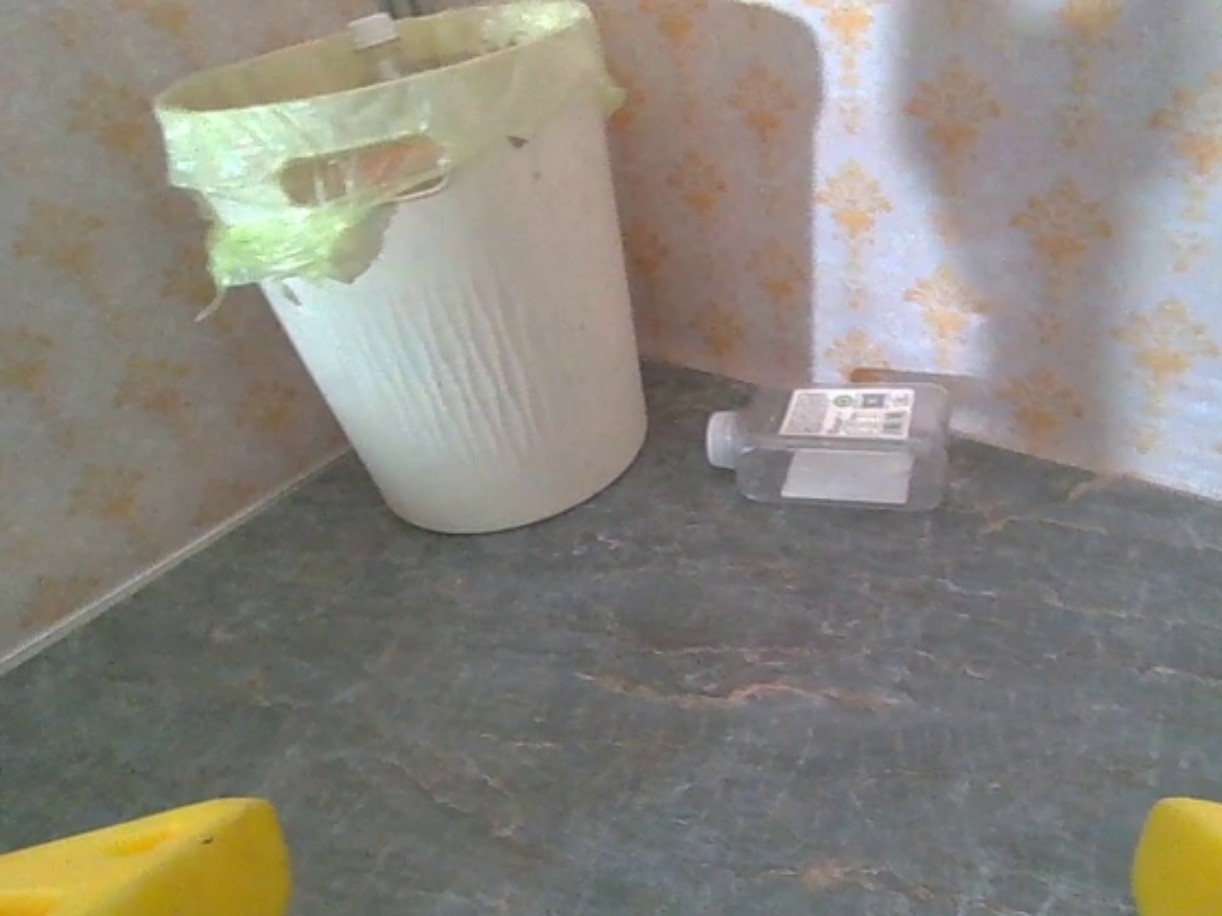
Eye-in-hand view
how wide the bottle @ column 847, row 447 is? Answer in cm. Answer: 8.6cm
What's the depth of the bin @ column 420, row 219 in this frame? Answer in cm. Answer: 46.3cm
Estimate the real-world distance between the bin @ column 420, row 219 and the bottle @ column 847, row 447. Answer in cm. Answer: 28.8cm
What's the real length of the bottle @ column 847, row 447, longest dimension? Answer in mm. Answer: 164mm
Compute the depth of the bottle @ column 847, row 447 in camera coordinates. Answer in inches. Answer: 21.9in
